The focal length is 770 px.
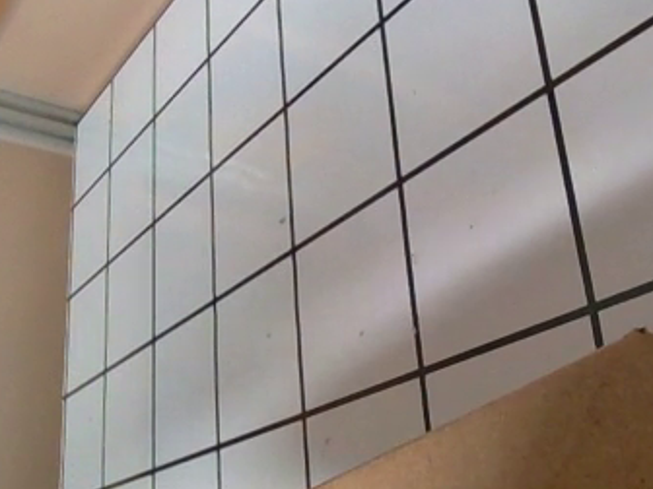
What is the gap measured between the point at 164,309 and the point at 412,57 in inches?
11.95

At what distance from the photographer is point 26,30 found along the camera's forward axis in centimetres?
80.4

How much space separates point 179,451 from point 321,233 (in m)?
0.206

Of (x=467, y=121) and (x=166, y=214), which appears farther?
(x=166, y=214)

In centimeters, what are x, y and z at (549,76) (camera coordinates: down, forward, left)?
(-7.2, 32.2, -9.5)

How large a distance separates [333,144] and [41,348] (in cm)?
50.0

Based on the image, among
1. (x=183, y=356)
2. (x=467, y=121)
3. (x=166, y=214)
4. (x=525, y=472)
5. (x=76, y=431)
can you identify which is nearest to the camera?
(x=525, y=472)

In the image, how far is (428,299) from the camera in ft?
1.184

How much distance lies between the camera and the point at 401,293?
378mm

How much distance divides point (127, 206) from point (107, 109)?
0.461 ft

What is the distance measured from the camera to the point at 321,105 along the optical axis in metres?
0.472

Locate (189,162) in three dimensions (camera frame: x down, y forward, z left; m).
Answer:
(-0.063, 0.618, 0.103)

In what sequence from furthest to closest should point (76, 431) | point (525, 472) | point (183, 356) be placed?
point (76, 431), point (183, 356), point (525, 472)

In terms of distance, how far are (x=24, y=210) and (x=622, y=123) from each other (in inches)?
29.02

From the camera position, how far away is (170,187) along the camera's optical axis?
0.643 m

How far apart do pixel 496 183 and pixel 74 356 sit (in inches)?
21.53

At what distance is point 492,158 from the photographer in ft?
1.125

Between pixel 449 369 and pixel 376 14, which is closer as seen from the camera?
pixel 449 369

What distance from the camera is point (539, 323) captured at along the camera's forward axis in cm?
30.3

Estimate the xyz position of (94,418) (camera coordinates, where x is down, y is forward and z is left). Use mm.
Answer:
(153, 695, 200)

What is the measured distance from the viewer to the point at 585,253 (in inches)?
11.40

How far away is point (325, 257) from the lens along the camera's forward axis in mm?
440

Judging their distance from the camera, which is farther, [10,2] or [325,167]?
[10,2]
